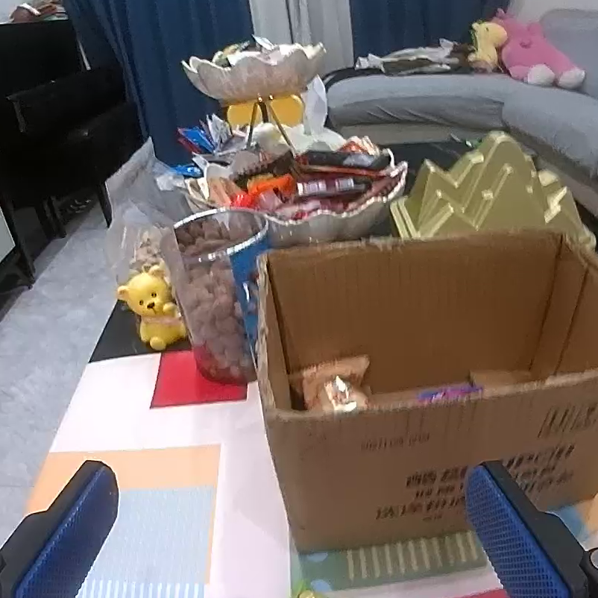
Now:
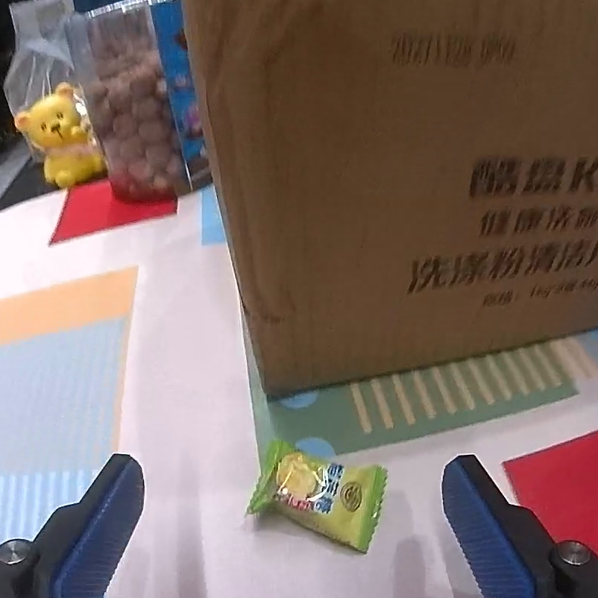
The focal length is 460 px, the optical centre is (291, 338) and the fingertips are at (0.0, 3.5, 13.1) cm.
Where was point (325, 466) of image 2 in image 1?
out of view
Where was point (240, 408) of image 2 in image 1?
[282, 558]
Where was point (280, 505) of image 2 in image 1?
out of view
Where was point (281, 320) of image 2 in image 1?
[307, 528]
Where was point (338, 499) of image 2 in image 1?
out of view
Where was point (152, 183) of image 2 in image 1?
[228, 371]
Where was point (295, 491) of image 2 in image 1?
out of view
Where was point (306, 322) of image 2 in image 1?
[320, 528]
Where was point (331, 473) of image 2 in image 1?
out of view
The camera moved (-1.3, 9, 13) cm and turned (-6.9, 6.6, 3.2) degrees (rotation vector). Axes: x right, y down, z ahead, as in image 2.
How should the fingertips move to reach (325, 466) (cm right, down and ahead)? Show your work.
Same point in image 1: out of view, so can't triangulate
Depth by eye ≈ 14.2 cm
Right of the camera ≈ 1.1 cm
Down from the camera ≈ 4.1 cm
From the fingertips = (right, down, depth) − fingertips = (1.1, 4.1, 14.2) − (0.0, 3.5, 13.1) = (1.1, 0.6, 1.1) cm
Between the fingers? maybe
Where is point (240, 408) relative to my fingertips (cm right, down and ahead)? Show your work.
Same point in image 1: (282, 558)
Lens distortion: too large to triangulate
Depth by eye ≈ 17.8 cm
Right of the camera = (x − centre x) × depth ÷ focal length = (240 − 291) × 17.8 ÷ 460 = -2.0 cm
Down from the camera = (y − centre y) × depth ÷ focal length = (408 − 338) × 17.8 ÷ 460 = 2.7 cm
From the fingertips = (right, down, depth) − fingertips = (-2.0, 2.7, 17.8) − (0.0, 3.5, 13.1) = (-2.0, -0.8, 4.7) cm
Between the fingers? no
